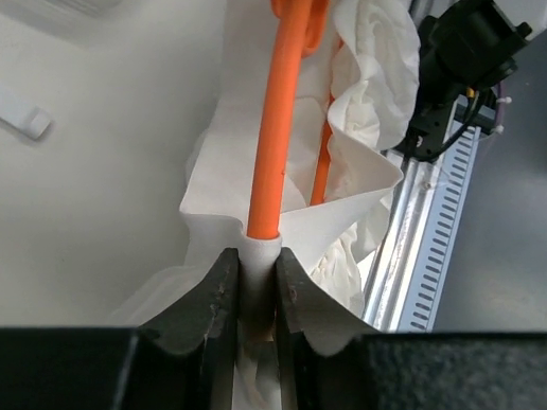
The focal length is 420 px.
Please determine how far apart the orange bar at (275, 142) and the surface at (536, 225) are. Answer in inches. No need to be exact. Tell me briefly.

Around 20 inches.

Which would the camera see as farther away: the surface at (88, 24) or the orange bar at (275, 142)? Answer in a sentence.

The surface at (88, 24) is farther.

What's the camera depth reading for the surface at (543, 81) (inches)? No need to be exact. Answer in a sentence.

The camera is 22 inches from the surface at (543, 81).

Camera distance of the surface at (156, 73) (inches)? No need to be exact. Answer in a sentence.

The depth is 18 inches.

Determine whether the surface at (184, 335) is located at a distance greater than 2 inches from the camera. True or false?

true

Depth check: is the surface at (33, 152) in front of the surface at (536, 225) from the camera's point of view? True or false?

true

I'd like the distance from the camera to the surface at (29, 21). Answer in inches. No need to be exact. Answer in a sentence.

I'd estimate 18 inches.

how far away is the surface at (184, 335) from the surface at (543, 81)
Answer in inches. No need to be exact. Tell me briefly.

Roughly 26 inches.

